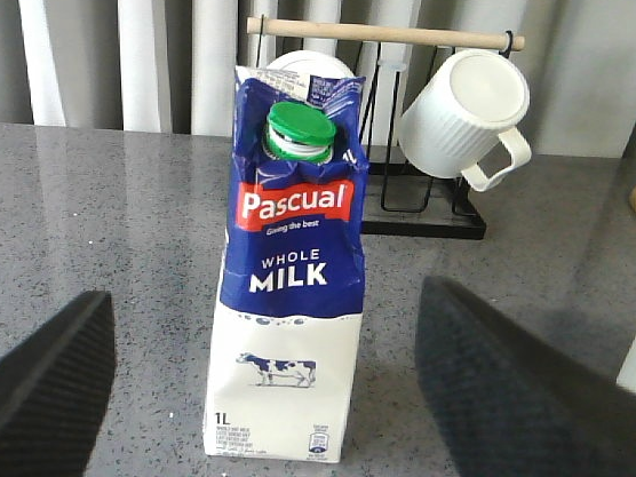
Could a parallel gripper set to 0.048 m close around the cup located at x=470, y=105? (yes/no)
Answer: no
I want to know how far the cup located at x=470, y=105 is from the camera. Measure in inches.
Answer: around 17.4 in
